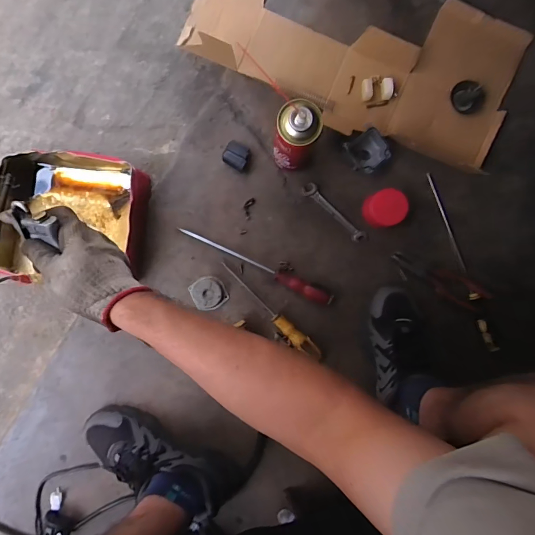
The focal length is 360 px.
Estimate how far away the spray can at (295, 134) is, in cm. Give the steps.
Opposite edges: (302, 98), (294, 169)
Actual span across the line of sight: about 11.3 cm
Span in the image = sqrt((302 - 294)^2 + (169 - 98)^2) = 71 px
Distance from the camera = focal length * actual span / span in the image = 360 * 11.3 / 71 = 57.3 cm
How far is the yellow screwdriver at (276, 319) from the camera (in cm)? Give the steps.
Opposite edges: (222, 265), (321, 353)
Actual span across the line of sight: about 23.9 cm
Span in the image = sqrt((321 - 222)^2 + (353 - 265)^2) = 132 px
Distance from the camera = focal length * actual span / span in the image = 360 * 23.9 / 132 = 65.2 cm
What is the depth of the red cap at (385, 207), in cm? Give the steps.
Opposite edges: (361, 207), (409, 207)
Actual span across the line of sight: about 8.4 cm
Span in the image = 409 - 361 = 48 px
Distance from the camera = focal length * actual span / span in the image = 360 * 8.4 / 48 = 63.0 cm
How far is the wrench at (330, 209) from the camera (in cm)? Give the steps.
Opposite edges: (305, 185), (361, 240)
Actual span across the line of sight: about 14.5 cm
Span in the image = sqrt((361 - 305)^2 + (240 - 185)^2) = 78 px
Distance from the camera = focal length * actual span / span in the image = 360 * 14.5 / 78 = 66.9 cm
